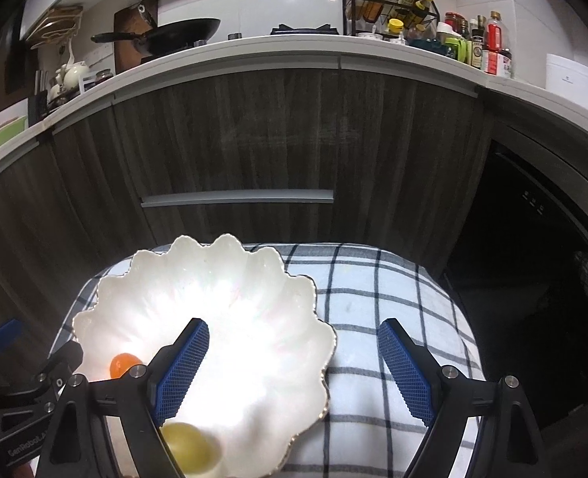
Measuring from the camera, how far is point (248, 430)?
16.9cm

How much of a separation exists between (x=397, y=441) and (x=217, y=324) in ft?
0.774

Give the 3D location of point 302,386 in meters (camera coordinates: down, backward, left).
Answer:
(0.126, -0.184, -0.008)

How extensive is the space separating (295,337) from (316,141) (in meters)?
0.450

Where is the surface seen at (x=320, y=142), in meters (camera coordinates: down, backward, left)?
(-0.224, -0.541, -0.062)

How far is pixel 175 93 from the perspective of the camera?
1.517 feet

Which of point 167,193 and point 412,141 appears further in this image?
point 167,193

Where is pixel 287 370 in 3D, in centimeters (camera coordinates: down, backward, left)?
(12.7, -21.4, 0.6)

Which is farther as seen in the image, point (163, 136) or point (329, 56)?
point (163, 136)

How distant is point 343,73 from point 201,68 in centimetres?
31.4

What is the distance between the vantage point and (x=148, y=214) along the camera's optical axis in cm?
68.8

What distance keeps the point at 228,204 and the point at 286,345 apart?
497mm

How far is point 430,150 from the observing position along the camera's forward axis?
1.695 feet

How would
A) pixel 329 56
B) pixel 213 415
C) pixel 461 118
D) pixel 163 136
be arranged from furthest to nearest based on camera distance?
pixel 163 136, pixel 461 118, pixel 329 56, pixel 213 415

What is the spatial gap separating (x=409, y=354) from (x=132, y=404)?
98 millimetres

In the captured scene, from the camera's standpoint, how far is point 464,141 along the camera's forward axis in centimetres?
48.4

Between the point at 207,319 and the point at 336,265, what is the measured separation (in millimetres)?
187

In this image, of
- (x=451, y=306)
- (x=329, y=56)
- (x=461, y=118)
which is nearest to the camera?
(x=451, y=306)

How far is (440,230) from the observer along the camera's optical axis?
66.4 cm

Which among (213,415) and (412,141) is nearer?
(213,415)

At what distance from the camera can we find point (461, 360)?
0.680ft

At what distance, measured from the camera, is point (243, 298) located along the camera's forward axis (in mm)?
285

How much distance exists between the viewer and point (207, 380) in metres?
0.212
